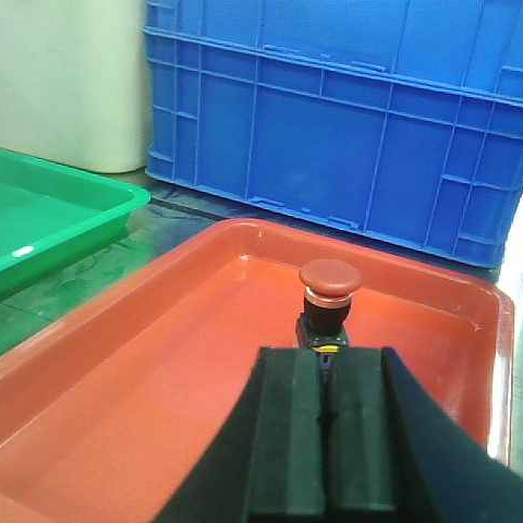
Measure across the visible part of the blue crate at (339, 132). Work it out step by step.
Physical span ~ 15.6 cm
Edges: (323, 223), (350, 72)
Span in pixels = sqrt((350 - 323)**2 + (223 - 72)**2) = 153 px
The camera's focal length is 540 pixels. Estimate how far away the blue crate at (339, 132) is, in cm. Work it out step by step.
Depth = focal length * physical span / span in pixels = 540 * 15.6 / 153 = 55.1 cm
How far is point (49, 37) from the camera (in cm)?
56.7
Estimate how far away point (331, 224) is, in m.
0.568
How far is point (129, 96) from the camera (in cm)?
60.1
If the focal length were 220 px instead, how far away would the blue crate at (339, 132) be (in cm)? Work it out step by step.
Depth = focal length * physical span / span in pixels = 220 * 15.6 / 153 = 22.4 cm
